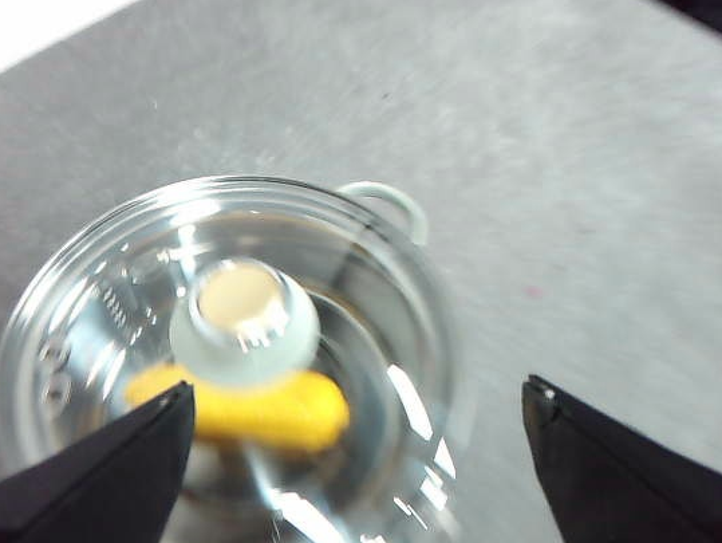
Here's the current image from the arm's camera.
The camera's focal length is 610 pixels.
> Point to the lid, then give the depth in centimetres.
(x=94, y=317), 34.7cm
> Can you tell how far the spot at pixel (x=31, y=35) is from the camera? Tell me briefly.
Roughly 60.7cm from the viewpoint.
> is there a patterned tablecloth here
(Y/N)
N
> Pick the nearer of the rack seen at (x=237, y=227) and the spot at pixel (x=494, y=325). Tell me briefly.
I can't tell, because I don't see any rack.
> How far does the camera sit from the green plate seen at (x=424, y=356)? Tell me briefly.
I'd need a view that shows the green plate, and this one doesn't.
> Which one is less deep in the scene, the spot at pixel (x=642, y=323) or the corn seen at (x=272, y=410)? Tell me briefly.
I'd say the corn seen at (x=272, y=410).
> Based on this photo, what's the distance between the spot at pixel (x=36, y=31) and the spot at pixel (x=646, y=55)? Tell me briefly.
Estimated: 65.5cm.
